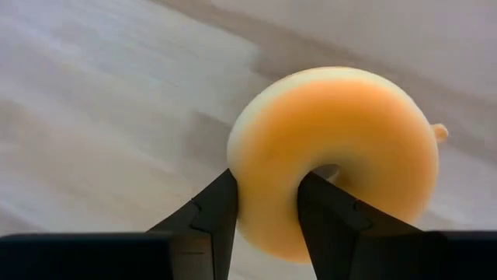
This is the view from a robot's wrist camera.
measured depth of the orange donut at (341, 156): 92 millimetres
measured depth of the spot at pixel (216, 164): 152 millimetres
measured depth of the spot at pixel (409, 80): 119 millimetres
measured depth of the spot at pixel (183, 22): 132 millimetres
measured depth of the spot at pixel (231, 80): 136 millimetres
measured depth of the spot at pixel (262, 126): 88 millimetres
